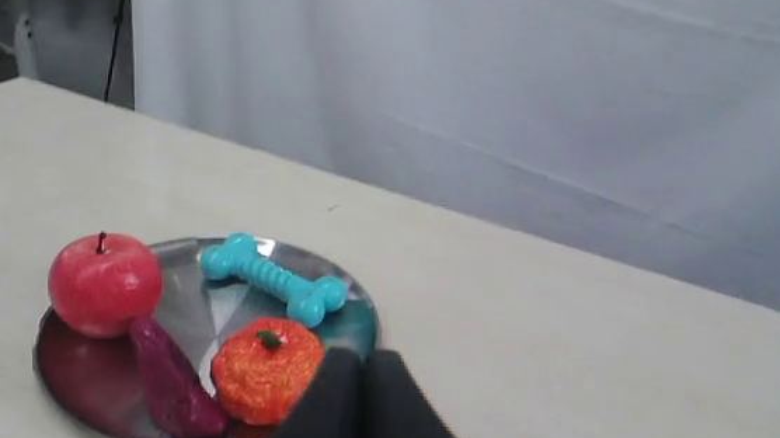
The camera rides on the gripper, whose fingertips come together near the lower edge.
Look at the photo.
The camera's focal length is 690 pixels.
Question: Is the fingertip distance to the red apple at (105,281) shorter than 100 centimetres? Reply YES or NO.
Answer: YES

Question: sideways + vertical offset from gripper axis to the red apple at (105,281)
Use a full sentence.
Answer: The sideways and vertical offset from the gripper's axis to the red apple at (105,281) is 17.4 centimetres left and 14.1 centimetres down.

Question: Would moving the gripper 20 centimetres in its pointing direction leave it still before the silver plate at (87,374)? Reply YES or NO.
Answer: YES

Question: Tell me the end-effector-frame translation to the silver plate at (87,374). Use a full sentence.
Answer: In the end effector's own frame, reaching the silver plate at (87,374) takes a move of 18.5 centimetres left, 20.3 centimetres down and 33.7 centimetres forward.

